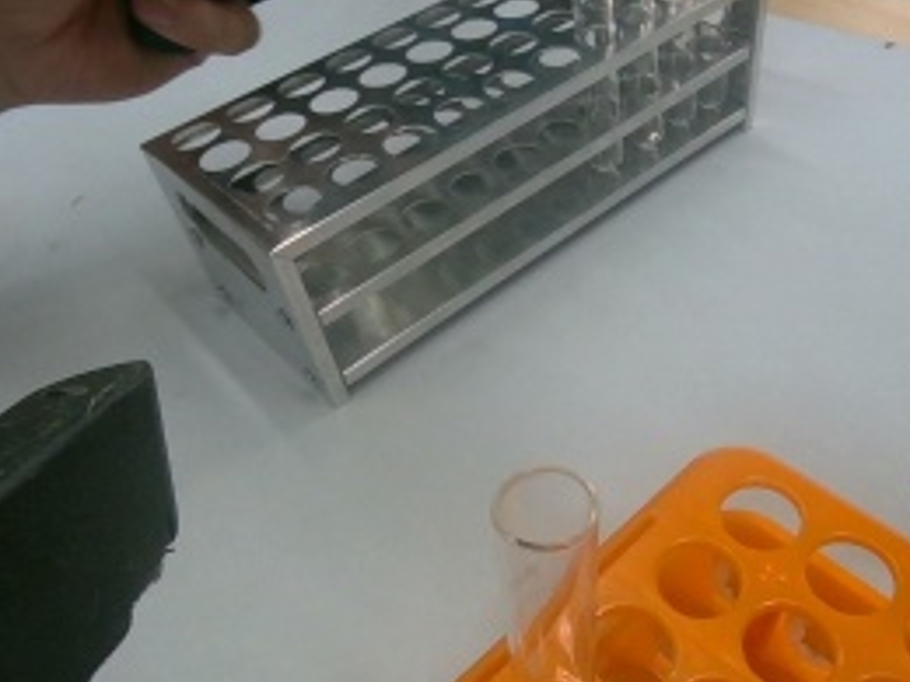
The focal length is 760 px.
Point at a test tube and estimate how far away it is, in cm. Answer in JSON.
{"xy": [544, 512], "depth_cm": 11.2}
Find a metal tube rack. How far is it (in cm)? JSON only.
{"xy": [390, 176], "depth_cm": 24.4}
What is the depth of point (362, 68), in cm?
29.8
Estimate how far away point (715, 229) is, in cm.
31.8
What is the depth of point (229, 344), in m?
0.311
